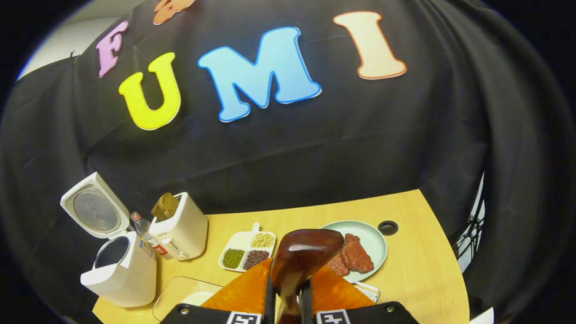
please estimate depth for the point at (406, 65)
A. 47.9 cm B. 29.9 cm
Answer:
A
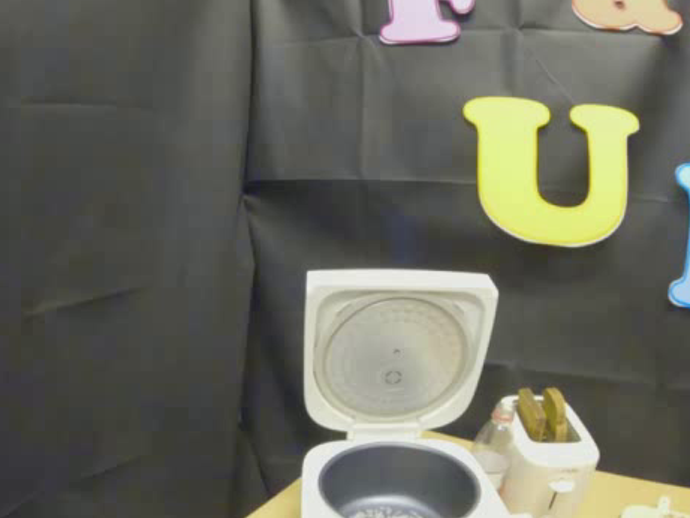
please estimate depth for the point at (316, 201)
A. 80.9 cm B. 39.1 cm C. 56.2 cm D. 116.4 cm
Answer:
D
